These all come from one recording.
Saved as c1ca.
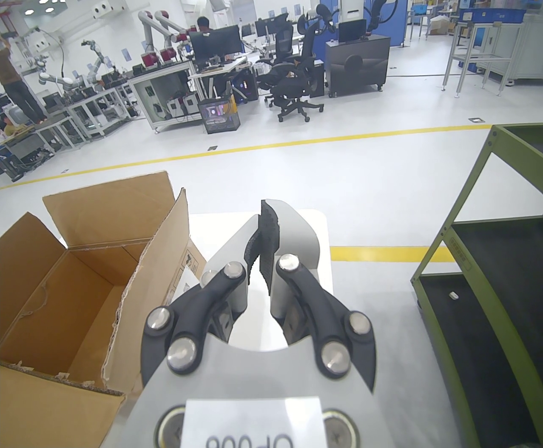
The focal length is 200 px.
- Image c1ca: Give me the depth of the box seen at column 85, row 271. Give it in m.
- I'd estimate 0.45 metres.
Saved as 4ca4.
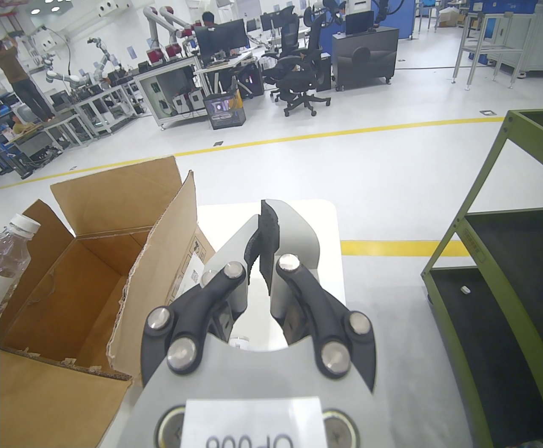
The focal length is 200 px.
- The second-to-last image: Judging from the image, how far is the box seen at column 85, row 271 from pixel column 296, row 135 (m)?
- Estimated: 2.37 metres.
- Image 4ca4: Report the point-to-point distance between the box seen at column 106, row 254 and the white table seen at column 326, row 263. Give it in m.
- 0.50 metres
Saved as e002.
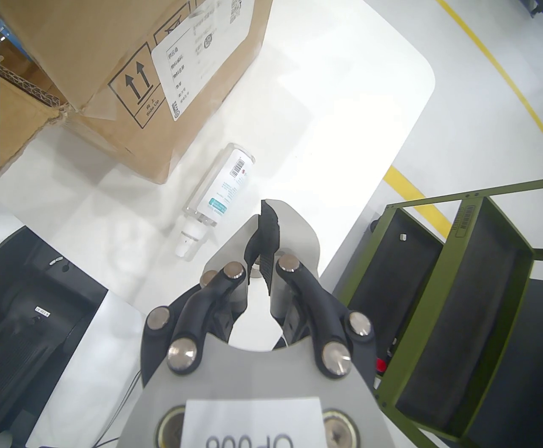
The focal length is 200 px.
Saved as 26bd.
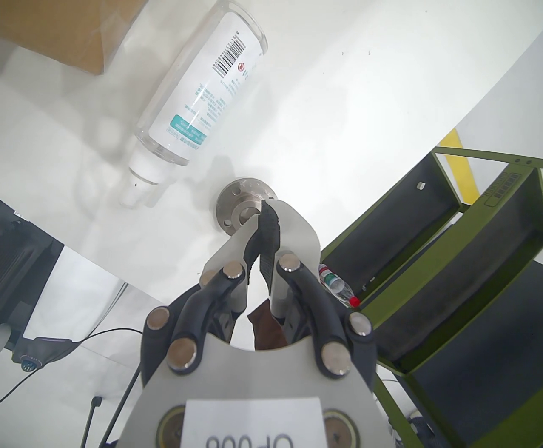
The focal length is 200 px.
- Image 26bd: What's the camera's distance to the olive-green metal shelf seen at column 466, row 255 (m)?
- I'd estimate 0.54 metres.
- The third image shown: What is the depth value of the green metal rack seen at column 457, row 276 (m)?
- Approximately 0.55 metres.
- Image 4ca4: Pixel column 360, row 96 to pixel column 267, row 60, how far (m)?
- Around 2.05 metres, point to point.
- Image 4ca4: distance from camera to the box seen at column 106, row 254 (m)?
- Approximately 0.45 metres.
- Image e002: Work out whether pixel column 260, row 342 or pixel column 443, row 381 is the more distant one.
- Pixel column 443, row 381 is further.
